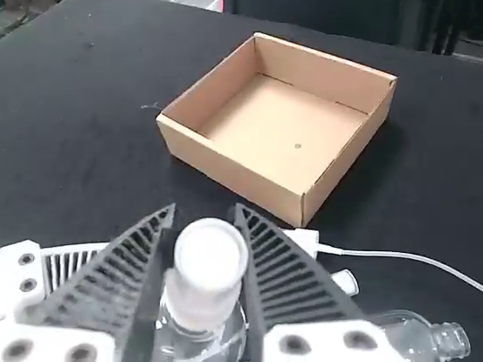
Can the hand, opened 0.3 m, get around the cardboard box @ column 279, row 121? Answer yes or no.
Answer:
yes
